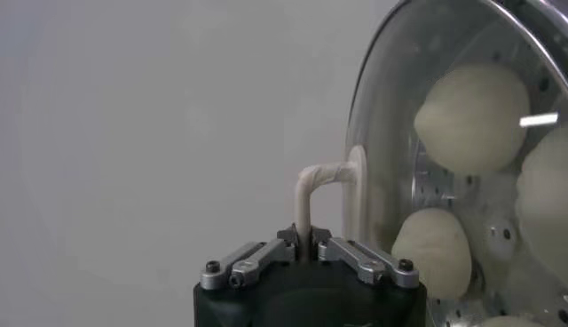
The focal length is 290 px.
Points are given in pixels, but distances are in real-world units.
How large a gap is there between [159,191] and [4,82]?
339 mm

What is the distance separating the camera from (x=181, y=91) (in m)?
0.501

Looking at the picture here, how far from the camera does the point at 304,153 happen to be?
1.625ft

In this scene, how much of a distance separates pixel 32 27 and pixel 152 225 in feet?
1.316

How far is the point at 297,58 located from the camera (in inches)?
19.11

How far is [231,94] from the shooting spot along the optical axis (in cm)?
49.6

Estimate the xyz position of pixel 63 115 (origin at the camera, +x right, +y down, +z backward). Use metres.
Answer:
(-0.393, -0.088, -0.511)

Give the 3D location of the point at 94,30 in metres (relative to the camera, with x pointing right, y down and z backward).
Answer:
(-0.331, -0.232, -0.501)

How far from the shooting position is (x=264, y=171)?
502mm

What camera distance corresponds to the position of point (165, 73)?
50.1 cm

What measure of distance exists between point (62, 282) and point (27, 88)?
0.354 metres

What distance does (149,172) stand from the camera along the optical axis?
0.512 meters

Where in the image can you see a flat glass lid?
(377,170)

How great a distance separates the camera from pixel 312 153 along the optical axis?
49.5 cm

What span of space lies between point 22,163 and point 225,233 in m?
0.387
